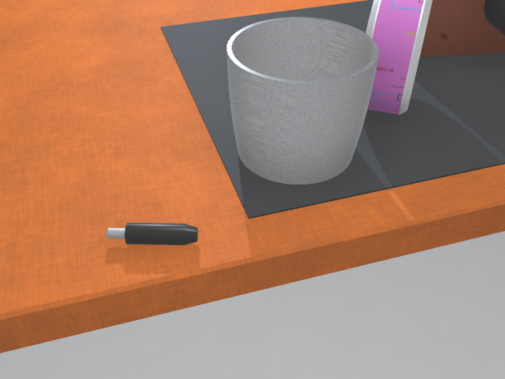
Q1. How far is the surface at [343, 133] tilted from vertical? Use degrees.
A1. 4°

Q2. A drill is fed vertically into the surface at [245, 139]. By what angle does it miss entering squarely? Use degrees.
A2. 84°

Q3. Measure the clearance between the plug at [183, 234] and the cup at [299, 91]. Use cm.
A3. 6.1 centimetres

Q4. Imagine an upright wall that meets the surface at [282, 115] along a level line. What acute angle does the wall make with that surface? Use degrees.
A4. 2°

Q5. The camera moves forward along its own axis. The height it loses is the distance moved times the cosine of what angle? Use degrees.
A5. 50°

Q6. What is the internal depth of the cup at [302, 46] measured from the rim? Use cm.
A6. 6.8 centimetres

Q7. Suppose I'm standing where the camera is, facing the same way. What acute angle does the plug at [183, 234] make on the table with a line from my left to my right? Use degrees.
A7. 1°

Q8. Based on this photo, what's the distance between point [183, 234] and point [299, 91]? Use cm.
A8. 9.6 centimetres

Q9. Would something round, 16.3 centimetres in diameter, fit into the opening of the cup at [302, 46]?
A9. nope

